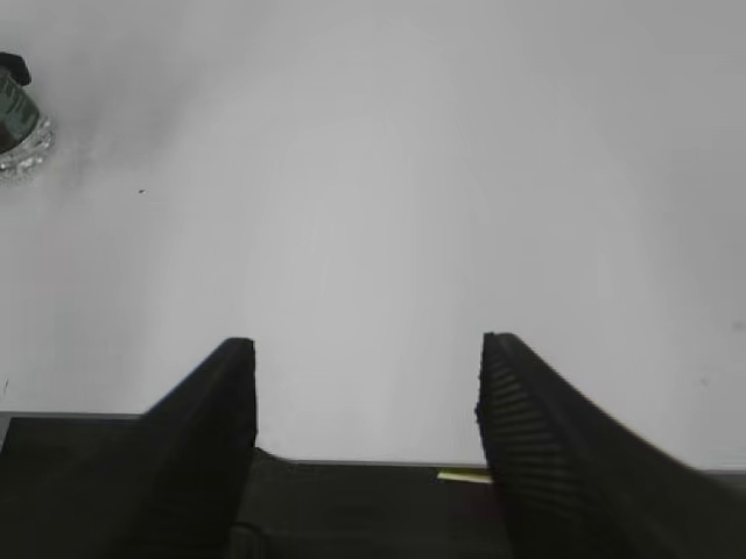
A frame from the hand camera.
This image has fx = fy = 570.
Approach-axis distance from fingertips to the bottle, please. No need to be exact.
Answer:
Approx. 302mm
